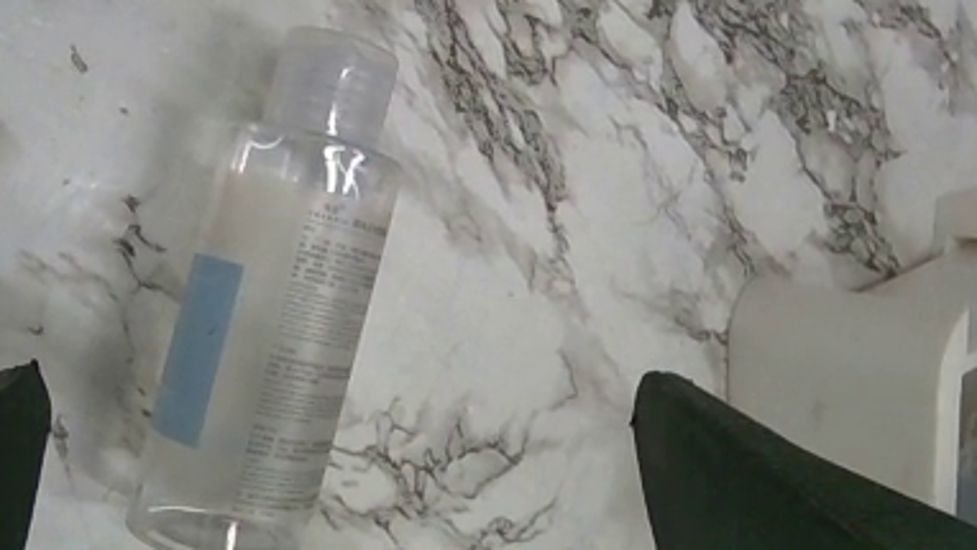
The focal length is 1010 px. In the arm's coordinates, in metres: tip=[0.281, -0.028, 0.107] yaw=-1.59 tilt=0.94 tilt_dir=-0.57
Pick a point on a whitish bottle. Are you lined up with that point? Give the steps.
Whitish bottle: at (282, 277)
Going straight down, the gripper lands at: (105, 308)
Error right in the image ≈ 0.024 m
Error up in the image ≈ 0.009 m
Image right, in the arm's axes = (cos(yaw), sin(yaw)) = (cos(-1.59), sin(-1.59)) = (-0.019, -1.000)
Image up, in the arm's axes = (-sin(yaw), cos(yaw)) = (1.000, -0.019)
Move = error right * image right + error up * image up = 0.024 * (-0.019, -1.000) + 0.009 * (1.000, -0.019) = (0.009, -0.024) m
Goal = tip + move = (0.281, -0.028) + (0.009, -0.024) = (0.290, -0.052) m
Length of the move = sqrt(0.009^2 + (-0.024)^2) = 0.026 m
Lined up (within 0.02 m)? 0.026 >= 0.02, so no
